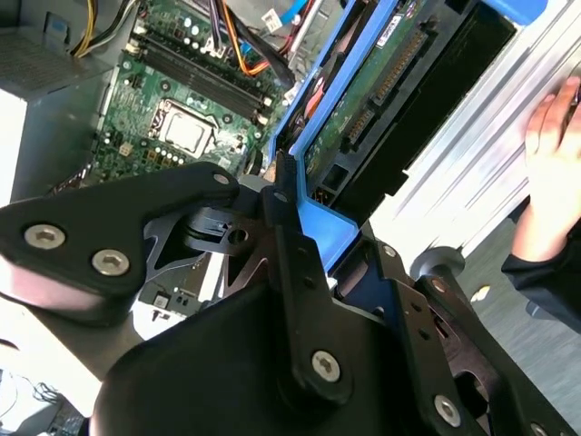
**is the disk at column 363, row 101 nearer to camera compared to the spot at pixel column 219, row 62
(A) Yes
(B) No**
(A) Yes

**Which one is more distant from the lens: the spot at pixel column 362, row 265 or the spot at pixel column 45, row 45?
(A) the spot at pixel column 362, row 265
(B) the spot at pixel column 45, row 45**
(B) the spot at pixel column 45, row 45

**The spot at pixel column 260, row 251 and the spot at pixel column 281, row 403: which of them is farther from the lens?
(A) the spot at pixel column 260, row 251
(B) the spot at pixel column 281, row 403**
(A) the spot at pixel column 260, row 251

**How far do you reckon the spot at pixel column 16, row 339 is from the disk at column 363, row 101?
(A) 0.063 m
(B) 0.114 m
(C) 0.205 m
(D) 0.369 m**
(B) 0.114 m

